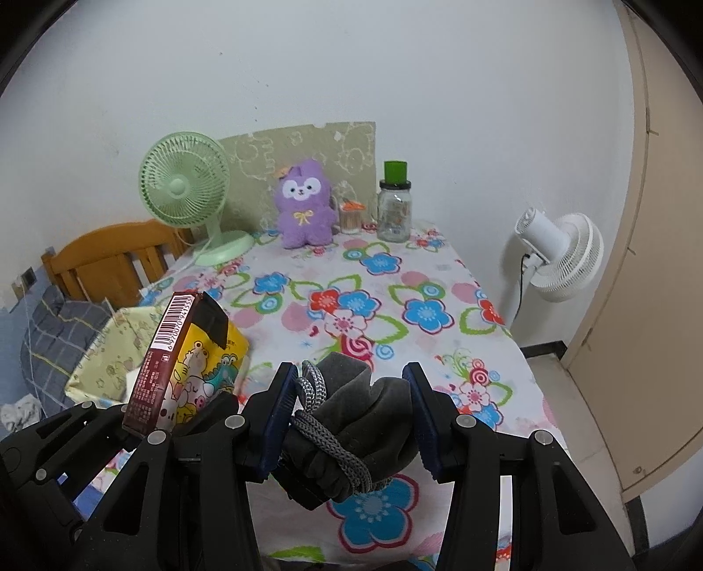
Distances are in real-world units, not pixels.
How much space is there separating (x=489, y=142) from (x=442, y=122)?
0.151m

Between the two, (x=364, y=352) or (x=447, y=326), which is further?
(x=447, y=326)

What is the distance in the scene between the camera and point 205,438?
6.7 cm

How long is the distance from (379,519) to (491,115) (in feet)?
2.862

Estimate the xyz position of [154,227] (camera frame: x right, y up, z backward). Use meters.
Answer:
(-0.597, 0.224, -0.647)

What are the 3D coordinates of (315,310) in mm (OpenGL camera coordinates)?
(-54, -15, -429)

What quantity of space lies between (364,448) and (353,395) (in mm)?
21

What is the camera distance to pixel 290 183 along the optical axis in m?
0.594

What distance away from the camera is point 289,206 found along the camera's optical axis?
58.9 centimetres

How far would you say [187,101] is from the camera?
47.9 cm

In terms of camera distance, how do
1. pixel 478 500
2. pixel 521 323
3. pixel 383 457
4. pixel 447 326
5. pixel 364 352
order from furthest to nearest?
1. pixel 521 323
2. pixel 447 326
3. pixel 364 352
4. pixel 383 457
5. pixel 478 500

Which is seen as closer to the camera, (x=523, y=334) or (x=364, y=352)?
(x=364, y=352)

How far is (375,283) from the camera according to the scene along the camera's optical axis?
48.4 cm

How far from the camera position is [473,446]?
6.3 cm

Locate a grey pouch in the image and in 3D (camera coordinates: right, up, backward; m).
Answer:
(360,422), at (0.004, -0.045, -0.093)

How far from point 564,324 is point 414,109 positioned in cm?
118.9

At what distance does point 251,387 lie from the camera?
1.019 feet

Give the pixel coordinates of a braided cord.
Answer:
(327, 433)

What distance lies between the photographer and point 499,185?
66.5 cm
